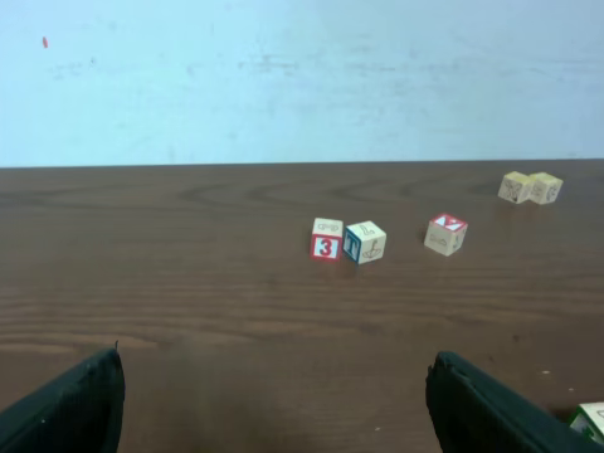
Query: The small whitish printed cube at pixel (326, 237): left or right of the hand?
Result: right
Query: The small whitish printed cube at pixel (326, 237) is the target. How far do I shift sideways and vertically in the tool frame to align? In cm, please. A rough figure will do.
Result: 5 right; 11 down
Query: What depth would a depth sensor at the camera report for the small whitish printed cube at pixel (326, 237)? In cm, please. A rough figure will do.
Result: 40
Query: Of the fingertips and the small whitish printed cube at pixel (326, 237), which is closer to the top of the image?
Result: the small whitish printed cube at pixel (326, 237)
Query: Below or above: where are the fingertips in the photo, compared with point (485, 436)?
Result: above
